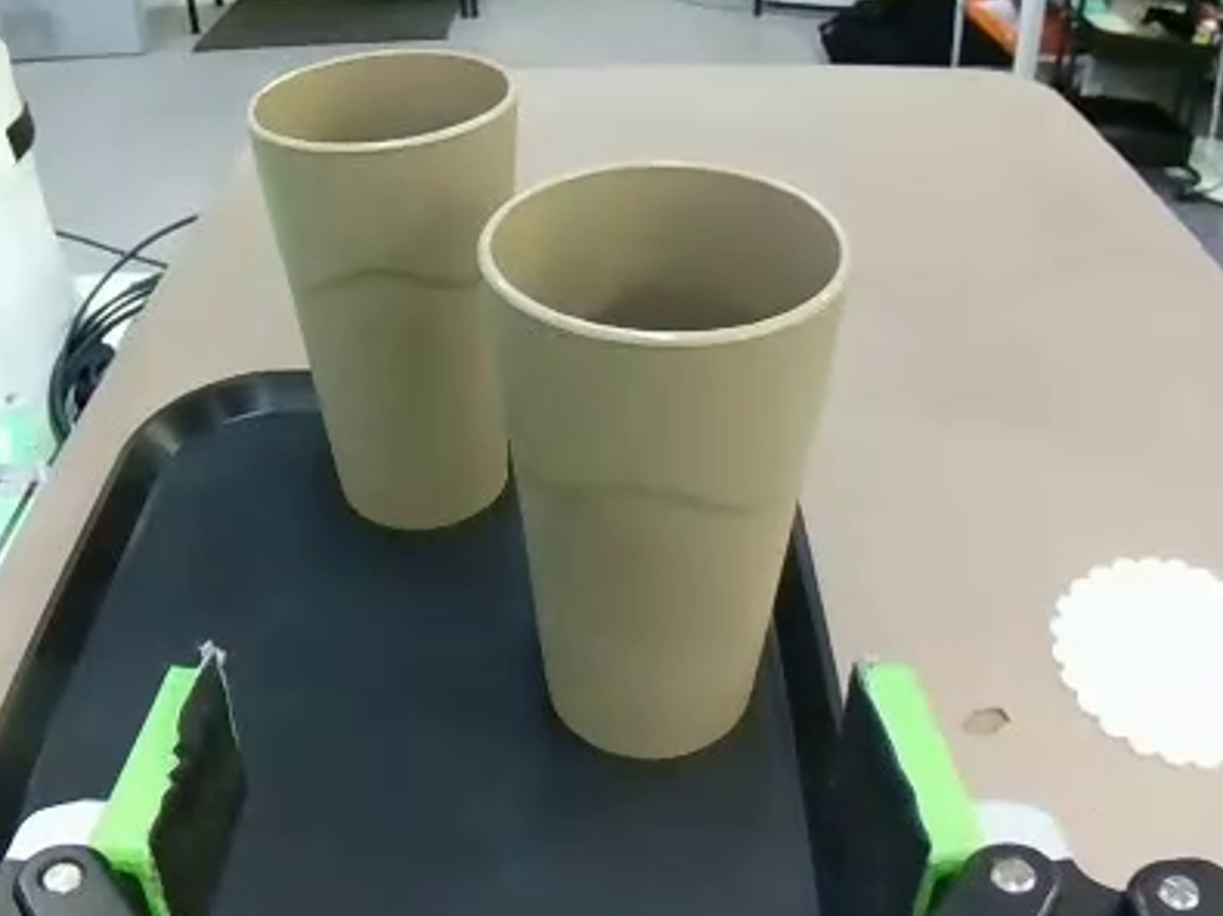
Question: How wide does the tan cup near (664, 292) measure?
Answer: Close to 71mm.

Question: Say how far the tan cup near (664, 292) is from the tray near (450, 880).
Answer: That's roughly 174mm.

